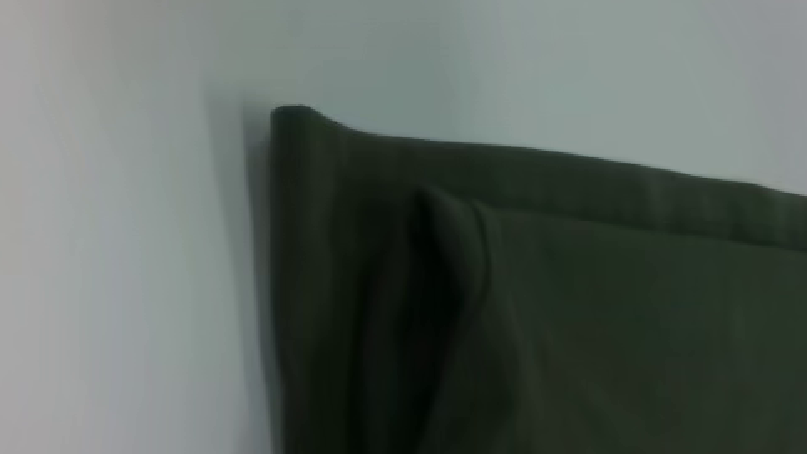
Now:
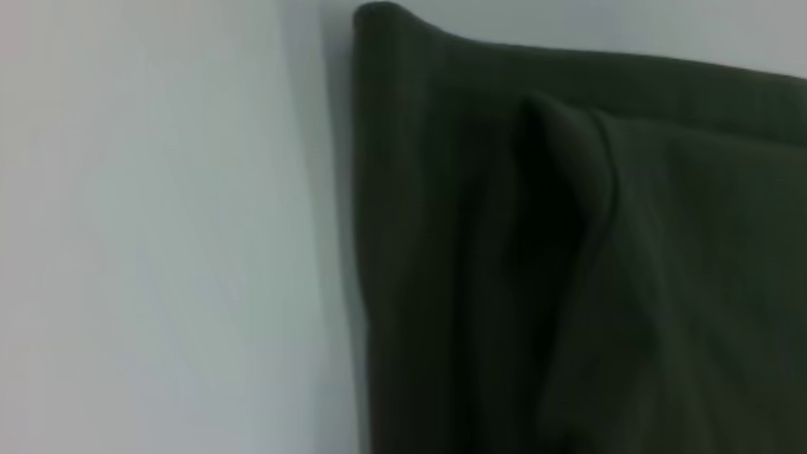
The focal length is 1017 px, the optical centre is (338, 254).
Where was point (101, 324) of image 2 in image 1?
[45, 376]
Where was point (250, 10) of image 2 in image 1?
[181, 102]
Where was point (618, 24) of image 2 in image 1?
[494, 121]
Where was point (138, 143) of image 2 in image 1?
[81, 216]
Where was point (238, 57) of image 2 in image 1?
[170, 142]
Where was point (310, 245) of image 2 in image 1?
[230, 308]
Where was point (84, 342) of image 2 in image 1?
[30, 392]
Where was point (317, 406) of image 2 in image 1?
[232, 450]
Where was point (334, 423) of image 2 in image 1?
out of view
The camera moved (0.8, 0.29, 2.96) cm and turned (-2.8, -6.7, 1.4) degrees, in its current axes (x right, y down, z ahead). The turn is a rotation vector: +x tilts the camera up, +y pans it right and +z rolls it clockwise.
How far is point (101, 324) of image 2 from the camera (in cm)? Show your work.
In image 1: (45, 376)
Lens distortion: small
With the camera's turn undone = (45, 376) rotated by (2.8, 6.7, -1.4) degrees = (174, 329)
Disparity in x = 174 - 101 = 73 px
Pixels from centre = 174 - 338 = -164 px
Depth = (focal length * move right - pixels from centre * move ahead) / disparity = (1017 * 0.8 - (-164) * 2.96) / 73 = (813.6 - (-485.44)) / 73 = 1299.04 / 73 = 17.8 cm
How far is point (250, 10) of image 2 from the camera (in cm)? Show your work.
In image 1: (181, 102)
Lens distortion: small
With the camera's turn undone = (181, 102) rotated by (2.8, 6.7, -1.4) degrees = (296, 55)
Disparity in x = 296 - 250 = 46 px
Pixels from centre = 296 - 338 = -42 px
Depth = (focal length * move right - pixels from centre * move ahead) / disparity = (1017 * 0.8 - (-42) * 2.96) / 46 = (813.6 - (-124.32)) / 46 = 937.92 / 46 = 20.4 cm
